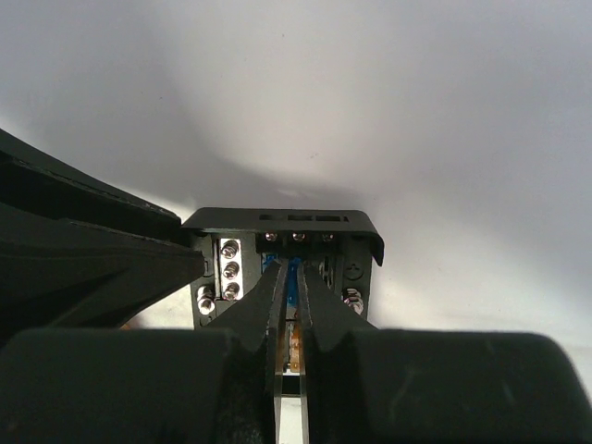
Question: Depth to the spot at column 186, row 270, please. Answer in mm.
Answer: approx. 144mm

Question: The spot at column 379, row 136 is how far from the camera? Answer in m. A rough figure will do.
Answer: approx. 0.17m

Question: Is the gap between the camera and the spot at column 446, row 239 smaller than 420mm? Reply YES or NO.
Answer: YES

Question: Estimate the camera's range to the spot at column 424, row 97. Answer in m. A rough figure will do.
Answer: approx. 0.16m

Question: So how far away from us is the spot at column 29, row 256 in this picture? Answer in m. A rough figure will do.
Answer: approx. 0.09m

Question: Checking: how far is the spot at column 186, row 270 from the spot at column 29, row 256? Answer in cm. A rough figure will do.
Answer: approx. 6cm

